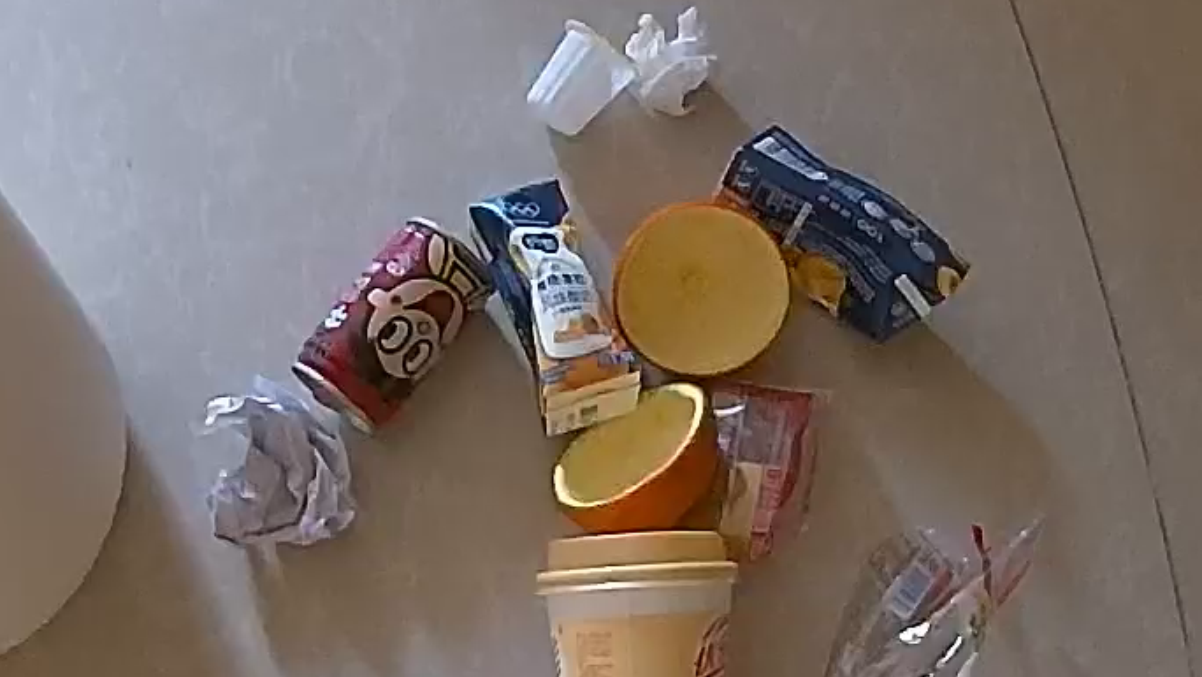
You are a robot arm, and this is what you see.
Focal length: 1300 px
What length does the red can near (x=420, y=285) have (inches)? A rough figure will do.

It measures roughly 4 inches.

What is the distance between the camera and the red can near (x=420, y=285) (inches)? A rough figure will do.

It's roughly 21 inches from the lens.

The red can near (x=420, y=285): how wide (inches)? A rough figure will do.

Something like 2 inches.

